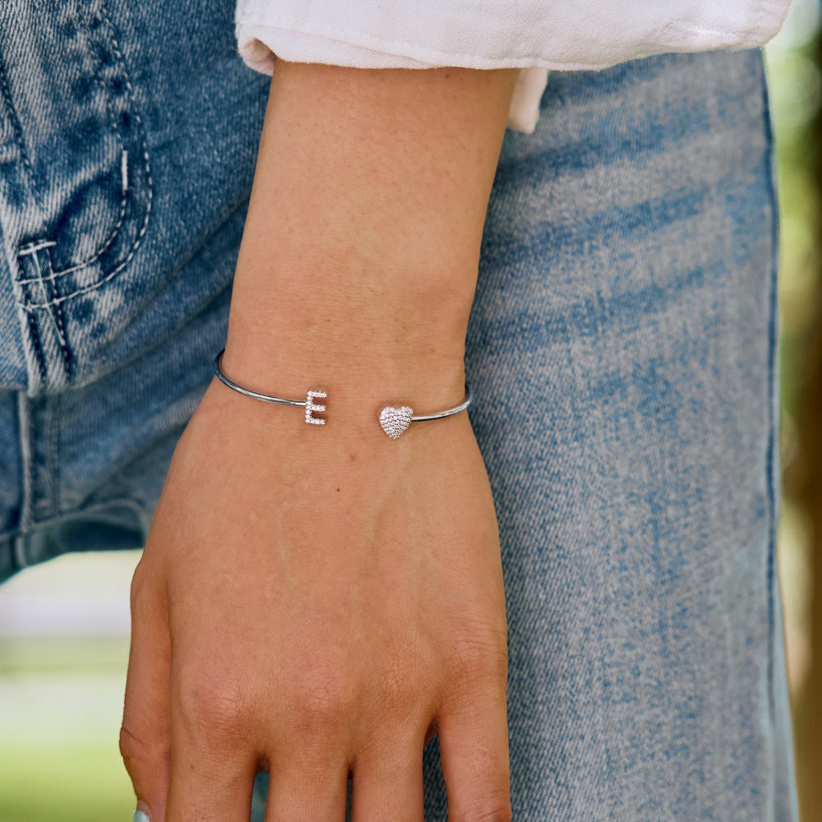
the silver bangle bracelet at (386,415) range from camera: 299 mm
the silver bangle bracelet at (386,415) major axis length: 58 mm
